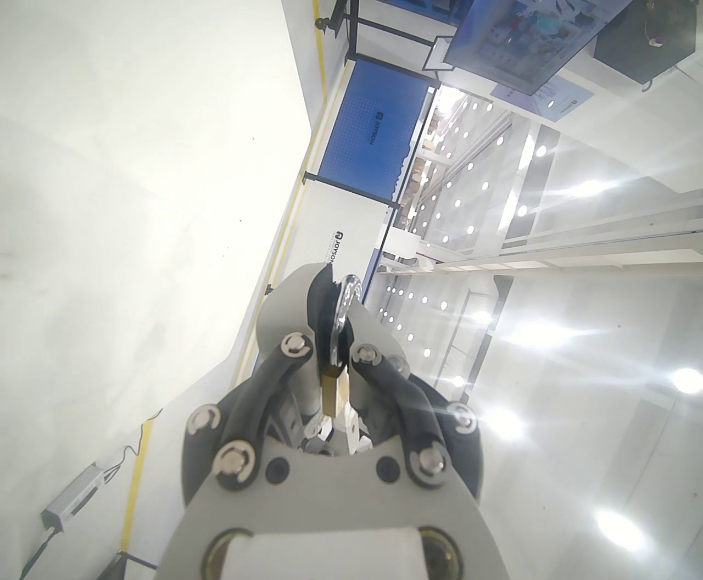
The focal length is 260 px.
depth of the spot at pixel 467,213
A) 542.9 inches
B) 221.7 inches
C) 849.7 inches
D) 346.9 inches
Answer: B) 221.7 inches
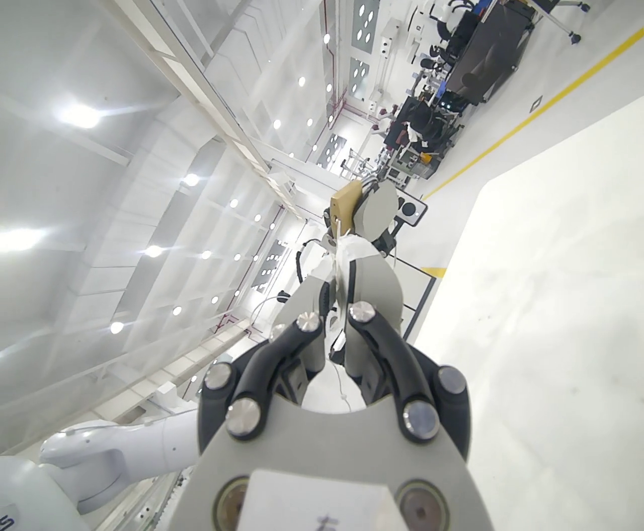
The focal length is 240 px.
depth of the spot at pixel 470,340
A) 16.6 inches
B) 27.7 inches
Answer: A) 16.6 inches
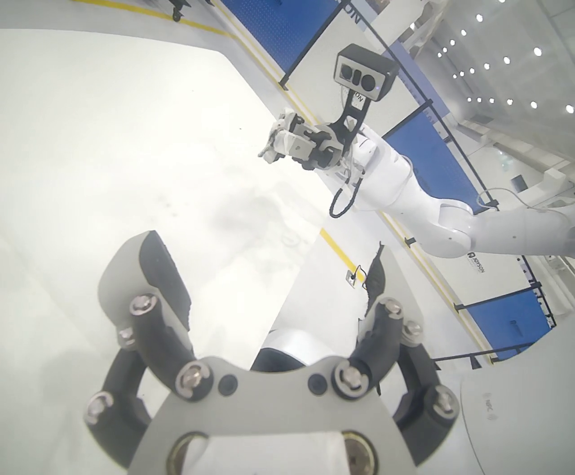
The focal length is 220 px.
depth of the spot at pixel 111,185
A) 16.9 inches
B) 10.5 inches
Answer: B) 10.5 inches
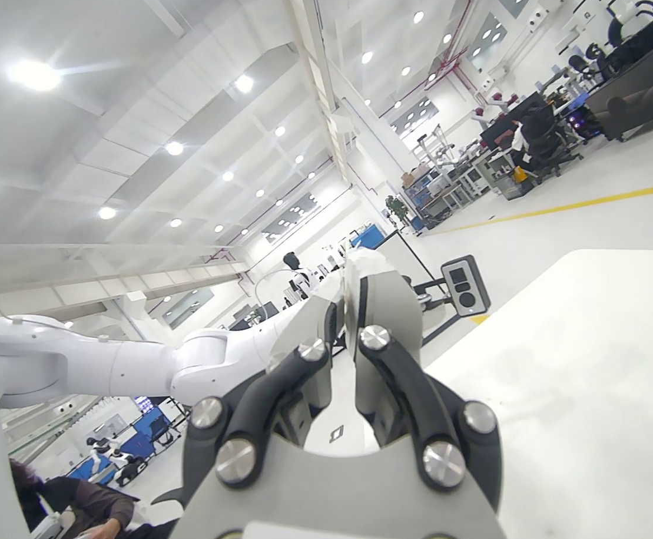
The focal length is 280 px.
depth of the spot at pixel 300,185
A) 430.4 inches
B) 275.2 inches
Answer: B) 275.2 inches
